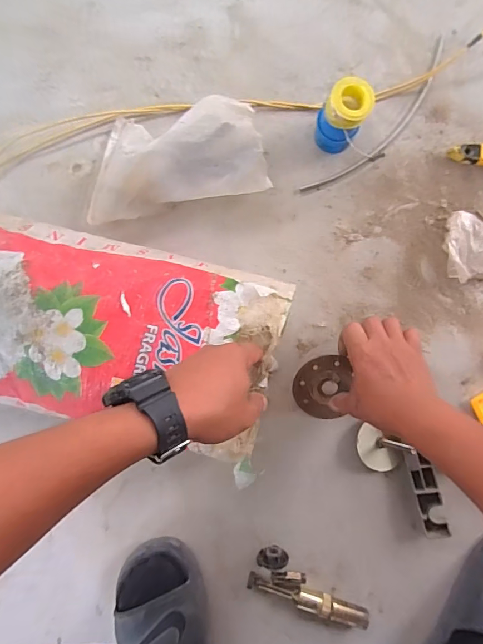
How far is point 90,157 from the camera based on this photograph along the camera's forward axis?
583 mm

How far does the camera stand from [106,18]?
61.1 cm

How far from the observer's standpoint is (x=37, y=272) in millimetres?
455

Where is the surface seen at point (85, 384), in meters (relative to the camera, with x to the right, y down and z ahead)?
(-0.165, 0.066, 0.440)

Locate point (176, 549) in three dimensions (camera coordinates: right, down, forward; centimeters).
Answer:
(-8.1, 28.3, 51.6)

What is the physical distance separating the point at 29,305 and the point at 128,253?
4.65 inches

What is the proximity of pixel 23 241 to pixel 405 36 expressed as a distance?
0.59 metres

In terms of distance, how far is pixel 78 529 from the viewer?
1.758ft

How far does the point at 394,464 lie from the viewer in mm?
527

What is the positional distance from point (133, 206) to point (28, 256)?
148 mm

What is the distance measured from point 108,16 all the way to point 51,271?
1.385ft

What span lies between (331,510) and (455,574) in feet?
0.54

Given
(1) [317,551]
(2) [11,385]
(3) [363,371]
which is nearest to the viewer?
(3) [363,371]

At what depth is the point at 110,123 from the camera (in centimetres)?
58.3

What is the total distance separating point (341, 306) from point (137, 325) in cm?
27.0

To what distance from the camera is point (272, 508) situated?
53.0 cm

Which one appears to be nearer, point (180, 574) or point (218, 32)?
point (180, 574)

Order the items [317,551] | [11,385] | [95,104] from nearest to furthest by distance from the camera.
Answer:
[11,385], [317,551], [95,104]

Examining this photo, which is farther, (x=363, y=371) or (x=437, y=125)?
(x=437, y=125)

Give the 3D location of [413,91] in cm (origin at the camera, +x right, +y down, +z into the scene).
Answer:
(24.2, -32.5, 58.4)

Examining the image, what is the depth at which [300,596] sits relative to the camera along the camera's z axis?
0.51 metres

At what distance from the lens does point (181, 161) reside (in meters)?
0.51

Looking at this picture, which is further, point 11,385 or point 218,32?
point 218,32
